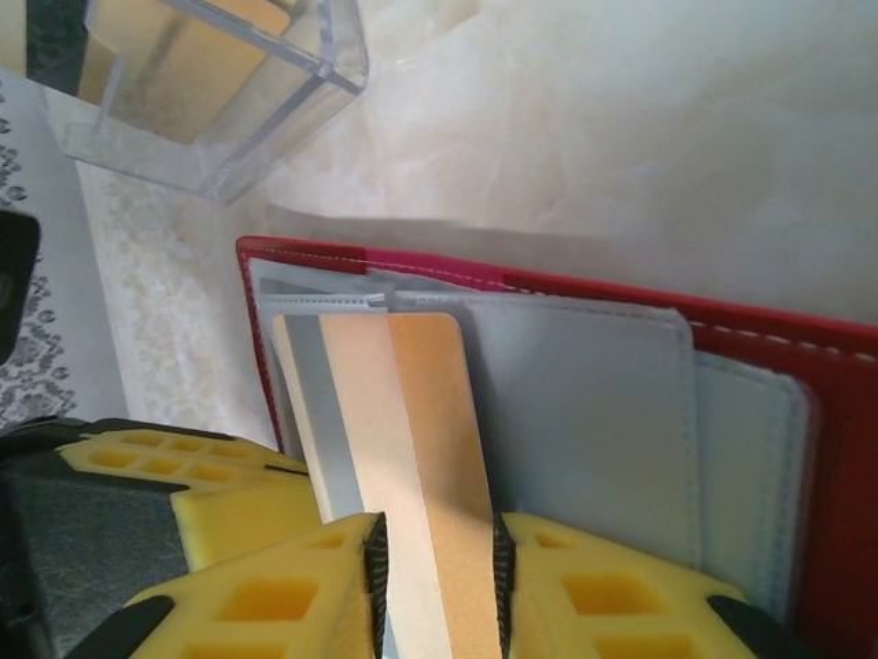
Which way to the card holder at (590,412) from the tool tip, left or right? right
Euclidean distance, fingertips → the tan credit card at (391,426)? approx. 22 millimetres
